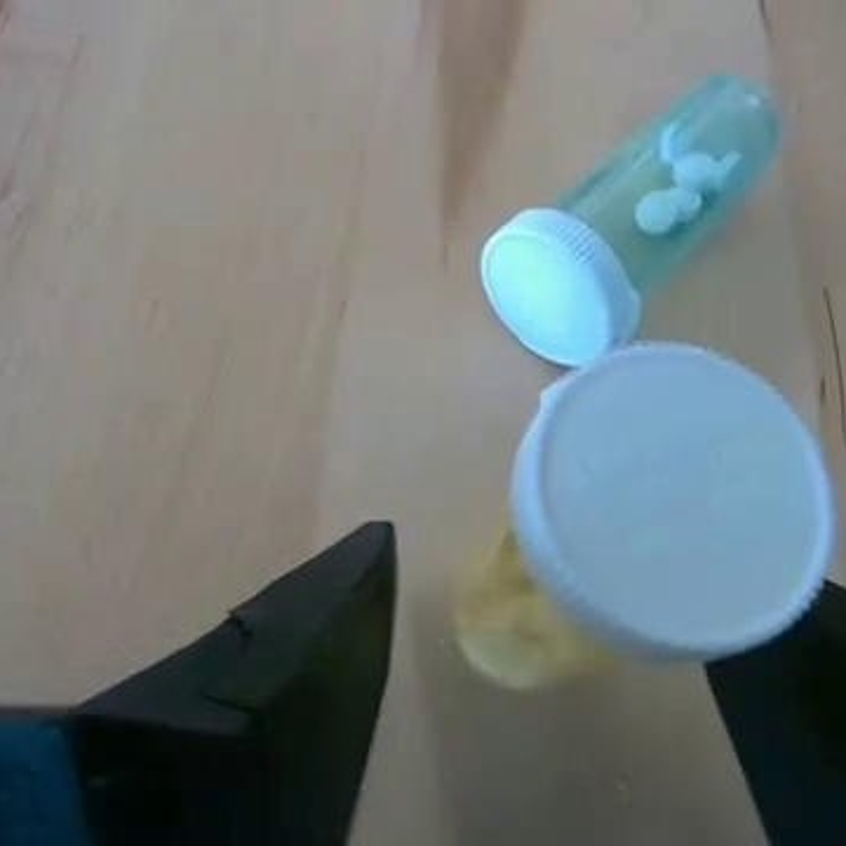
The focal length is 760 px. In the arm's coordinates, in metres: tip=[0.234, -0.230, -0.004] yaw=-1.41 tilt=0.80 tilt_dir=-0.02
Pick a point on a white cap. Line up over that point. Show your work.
White cap: at (562, 294)
Where the gripper would land: (534, 585)
Offset right in the image: about 0.002 m
Offset up in the image: about 0.045 m
Image right, in the arm's axes = (cos(yaw), sin(yaw)) = (cos(-1.41), sin(-1.41)) = (0.160, -0.987)
Image up, in the arm's axes = (-sin(yaw), cos(yaw)) = (0.987, 0.160)
Move = offset right * image right + offset up * image up = 0.002 * (0.160, -0.987) + 0.045 * (0.987, 0.160) = (0.045, 0.005) m
Goal = tip + move = (0.234, -0.230) + (0.045, 0.005) = (0.279, -0.225) m
Length of the move = sqrt(0.045^2 + 0.005^2) = 0.045 m
Lined up before moving (within 0.02 m)? 0.045 >= 0.02, so no
